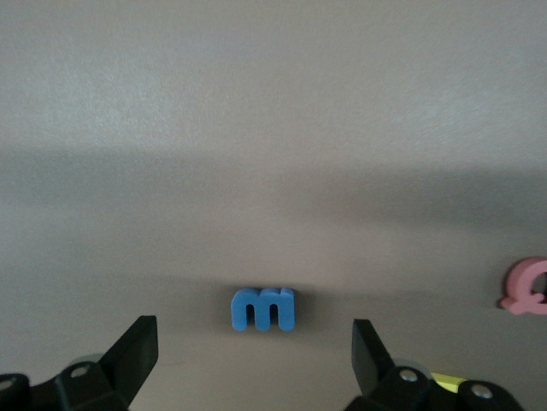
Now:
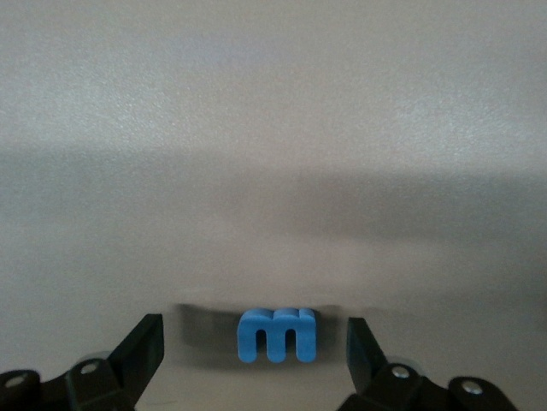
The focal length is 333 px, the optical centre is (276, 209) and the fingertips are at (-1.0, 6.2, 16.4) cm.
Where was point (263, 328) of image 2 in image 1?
[251, 303]
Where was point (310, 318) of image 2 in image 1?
[289, 295]
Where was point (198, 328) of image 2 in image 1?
[197, 301]
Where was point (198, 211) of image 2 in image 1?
[196, 205]
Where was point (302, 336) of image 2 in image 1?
[283, 309]
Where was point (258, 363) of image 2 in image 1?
[249, 331]
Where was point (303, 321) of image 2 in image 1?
[284, 298]
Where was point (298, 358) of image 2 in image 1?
[280, 327]
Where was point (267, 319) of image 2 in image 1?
[255, 296]
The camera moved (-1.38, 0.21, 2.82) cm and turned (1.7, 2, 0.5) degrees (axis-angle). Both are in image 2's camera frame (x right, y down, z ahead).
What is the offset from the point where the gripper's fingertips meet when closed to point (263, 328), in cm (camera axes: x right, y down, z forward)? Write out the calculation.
Same point in image 1: (251, 303)
Lens distortion: small
Corrected for the turn = (251, 303) rotated by (-1.7, -2, -0.5) degrees = (240, 314)
Parallax in x = 240 − 263 = -23 px
Pixels from centre = 240 − 276 = -36 px
Depth = (focal length × move right − pixels from centre × move ahead) / parallax = (333 × (-1.38) − (-36) × 2.82) / (-23) = (-459.54 − (-101.52)) / (-23) = -358.02 / (-23) = 15.6 cm
Right of the camera = (x − centre x) × depth / focal length = (263 − 276) × 15.6 / 333 = -0.6 cm
Down from the camera = (y − centre y) × depth / focal length = (328 − 209) × 15.6 / 333 = 5.6 cm
Offset = (right, down, depth) − fingertips = (-0.6, 5.6, 15.6) − (-1.0, 6.2, 16.4) = (0.4, -0.6, -0.8) cm
Would the fingertips close on that exact spot? yes
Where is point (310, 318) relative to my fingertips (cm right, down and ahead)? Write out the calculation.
Same point in image 1: (289, 295)
Lens distortion: small
Corrected for the turn = (289, 295) rotated by (-1.7, -2, -0.5) degrees = (278, 305)
Parallax in x = 278 − 310 = -32 px
Pixels from centre = 278 − 276 = 2 px
Depth = (focal length × move right − pixels from centre × move ahead) / parallax = (333 × (-1.38) − 2 × 2.82) / (-32) = (-459.54 − 5.64) / (-32) = -465.18 / (-32) = 14.5 cm
Right of the camera = (x − centre x) × depth / focal length = (310 − 276) × 14.5 / 333 = 1.5 cm
Down from the camera = (y − centre y) × depth / focal length = (318 − 209) × 14.5 / 333 = 4.7 cm
Offset = (right, down, depth) − fingertips = (1.5, 4.7, 14.5) − (-1.0, 6.2, 16.4) = (2.5, -1.5, -1.9) cm
Would the fingertips close on that exact spot? maybe
